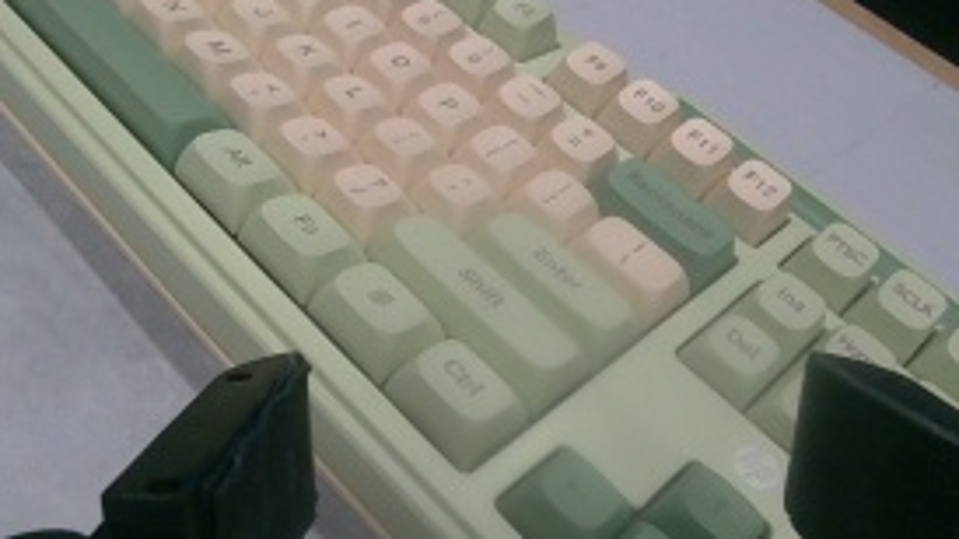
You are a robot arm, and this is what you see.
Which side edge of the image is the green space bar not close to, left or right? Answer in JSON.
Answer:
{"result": "right"}
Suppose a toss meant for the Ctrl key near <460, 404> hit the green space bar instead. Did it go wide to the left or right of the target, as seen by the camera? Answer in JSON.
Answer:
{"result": "left"}
